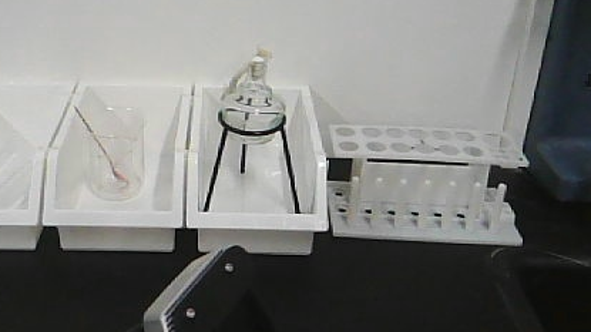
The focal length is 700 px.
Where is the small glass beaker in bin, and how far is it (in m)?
(118, 134), 0.964 m
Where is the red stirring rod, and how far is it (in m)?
(121, 177), 0.922 m
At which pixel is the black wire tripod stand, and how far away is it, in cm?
(281, 130), 95.9 cm
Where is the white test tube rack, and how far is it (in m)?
(415, 183), 0.867 m
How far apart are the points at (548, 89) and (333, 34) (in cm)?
28.3
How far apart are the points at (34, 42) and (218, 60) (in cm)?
24.5
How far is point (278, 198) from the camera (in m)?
0.90
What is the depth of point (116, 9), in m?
0.91
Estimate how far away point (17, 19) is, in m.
0.92
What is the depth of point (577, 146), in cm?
92.6
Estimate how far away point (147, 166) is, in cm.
95.2
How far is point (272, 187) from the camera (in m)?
0.92
